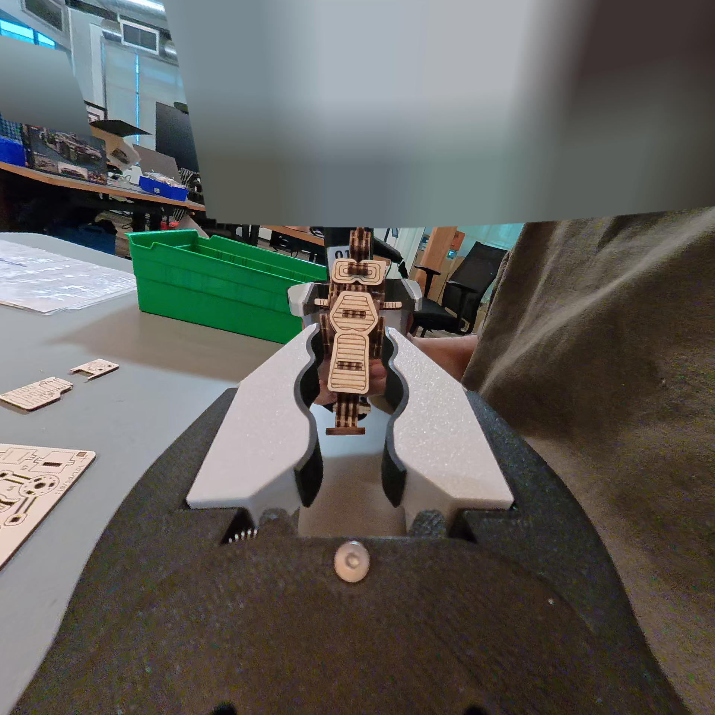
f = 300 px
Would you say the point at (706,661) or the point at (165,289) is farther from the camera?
The point at (165,289).

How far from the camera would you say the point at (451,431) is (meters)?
0.079m.

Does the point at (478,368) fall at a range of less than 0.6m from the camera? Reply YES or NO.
YES.

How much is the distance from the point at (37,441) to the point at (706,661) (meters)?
0.348m.

